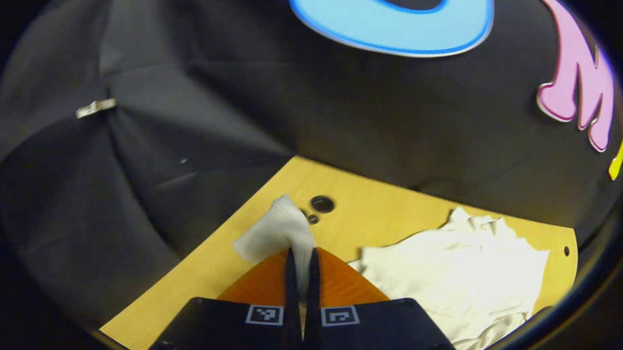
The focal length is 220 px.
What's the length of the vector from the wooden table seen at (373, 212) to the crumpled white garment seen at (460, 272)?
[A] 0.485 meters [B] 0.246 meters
[B] 0.246 meters

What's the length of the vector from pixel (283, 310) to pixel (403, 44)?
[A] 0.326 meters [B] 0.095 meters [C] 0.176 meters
[A] 0.326 meters

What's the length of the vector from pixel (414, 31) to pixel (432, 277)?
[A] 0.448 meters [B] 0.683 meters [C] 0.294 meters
[A] 0.448 meters

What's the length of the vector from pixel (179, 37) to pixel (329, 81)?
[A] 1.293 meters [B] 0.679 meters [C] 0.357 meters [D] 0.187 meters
[C] 0.357 meters

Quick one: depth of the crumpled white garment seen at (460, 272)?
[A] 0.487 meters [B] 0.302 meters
[B] 0.302 meters

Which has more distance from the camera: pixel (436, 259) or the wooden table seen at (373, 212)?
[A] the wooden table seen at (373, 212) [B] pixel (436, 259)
[A] the wooden table seen at (373, 212)

